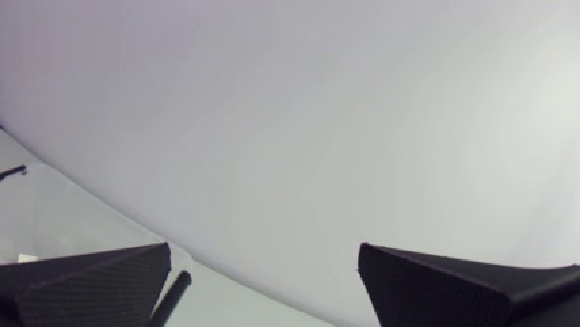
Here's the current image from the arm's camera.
Pixel x=221, y=299 has a depth from the camera of 555 millimeters.
Pixel x=123, y=76 appears at a camera distance of 575 millimeters.
The image puts pixel x=90, y=128 at a depth of 604 millimeters.
When pixel x=128, y=194 and pixel x=263, y=18 are compared by distance to the camera, the closer is pixel x=263, y=18.
The distance between the lens and pixel x=522, y=135 is 528 millimeters.
From the viewpoint of this photo, pixel x=336, y=140 is 573 millimeters away.
